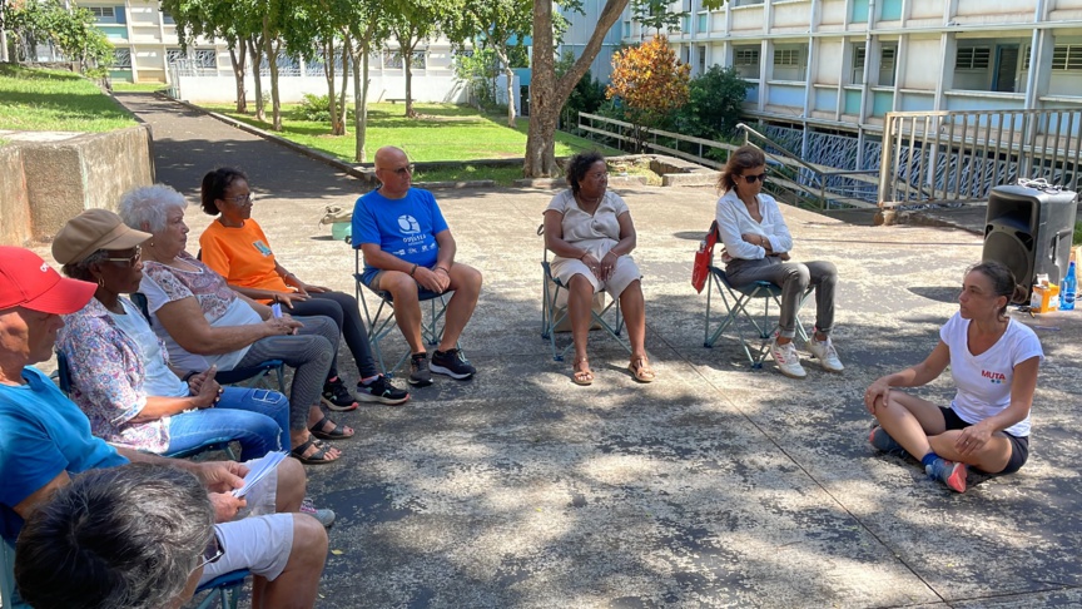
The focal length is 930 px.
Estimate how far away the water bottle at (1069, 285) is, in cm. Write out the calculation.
Edge pixels: (1071, 260), (1067, 310)
Actual span: about 38.2 cm
Apparent span = sqrt((1071 - 1067)^2 + (310 - 260)^2) = 50 px
Distance = focal length * actual span / apparent span = 930 * 38.2 / 50 = 710.5 cm
